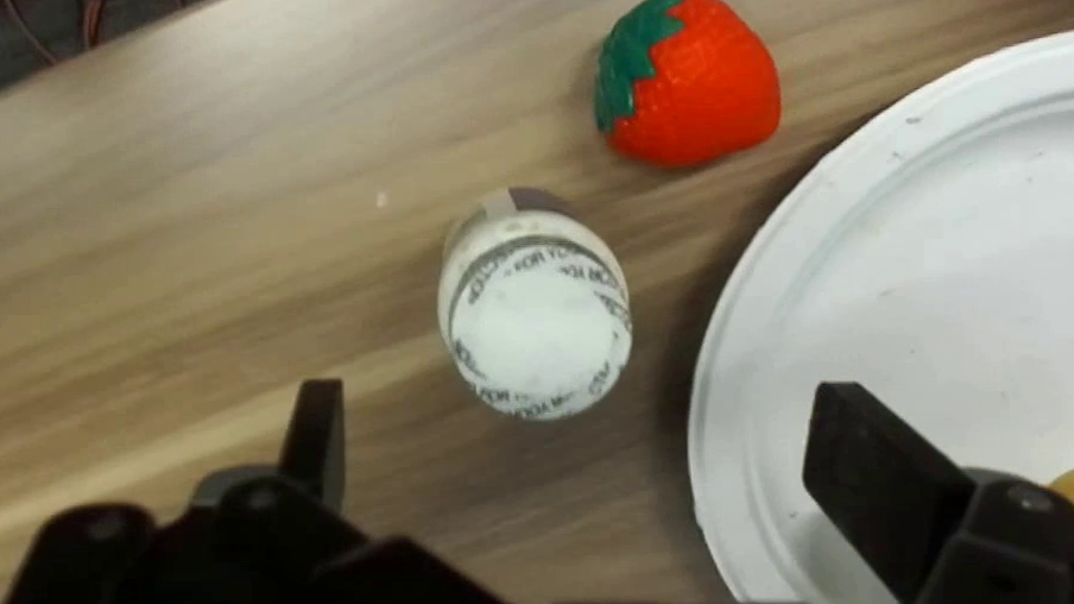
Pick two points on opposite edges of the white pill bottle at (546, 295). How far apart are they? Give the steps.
Actual size ≈ 4.4 cm
Endpoints: (460, 373), (606, 243)
Size in pixels = √((606 − 460)² + (373 − 243)²) = 195 px
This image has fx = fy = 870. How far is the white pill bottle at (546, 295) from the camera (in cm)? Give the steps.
Distance = focal length × actual size ÷ size in pixels = 870 × 4.4 ÷ 195 = 19.6 cm
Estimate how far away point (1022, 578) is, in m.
0.09
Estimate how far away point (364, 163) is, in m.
0.27
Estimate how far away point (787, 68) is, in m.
0.25
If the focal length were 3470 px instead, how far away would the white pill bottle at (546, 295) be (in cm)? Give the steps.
Distance = focal length × actual size ÷ size in pixels = 3470 × 4.4 ÷ 195 = 78.3 cm
